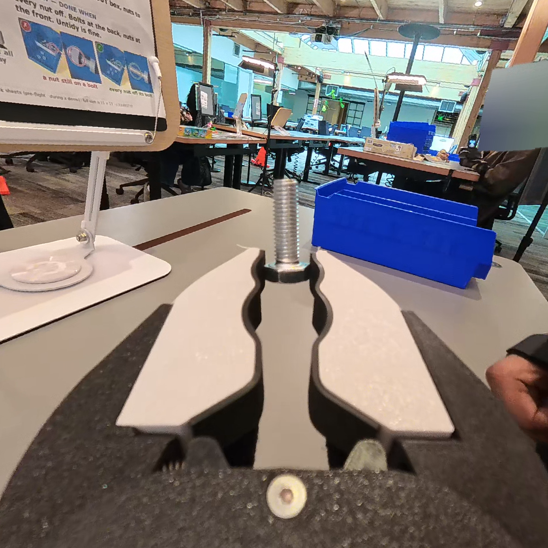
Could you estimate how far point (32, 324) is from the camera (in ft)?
0.95

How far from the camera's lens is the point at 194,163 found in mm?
2855

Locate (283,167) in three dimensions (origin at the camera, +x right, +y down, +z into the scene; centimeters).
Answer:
(15.8, -147.9, 448.7)

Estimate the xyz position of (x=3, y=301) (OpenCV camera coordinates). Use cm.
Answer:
(-25.3, 2.6, 31.4)

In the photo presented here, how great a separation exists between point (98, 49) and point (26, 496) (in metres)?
0.38

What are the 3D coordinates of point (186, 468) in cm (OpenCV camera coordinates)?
(-1.5, 3.3, 5.5)

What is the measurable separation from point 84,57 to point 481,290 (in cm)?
59.2

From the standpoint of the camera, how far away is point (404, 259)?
51.3 centimetres

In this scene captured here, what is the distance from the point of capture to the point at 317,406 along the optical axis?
0.07 m

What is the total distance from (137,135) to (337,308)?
1.113 ft

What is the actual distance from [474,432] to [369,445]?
0.02m

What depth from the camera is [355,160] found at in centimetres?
192.8

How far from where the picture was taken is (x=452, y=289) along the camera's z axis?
486 mm

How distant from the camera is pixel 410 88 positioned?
2.53 meters

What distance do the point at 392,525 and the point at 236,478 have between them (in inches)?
0.96

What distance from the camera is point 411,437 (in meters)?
0.06

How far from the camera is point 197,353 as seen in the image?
3.11 inches

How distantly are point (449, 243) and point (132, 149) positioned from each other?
0.45 m
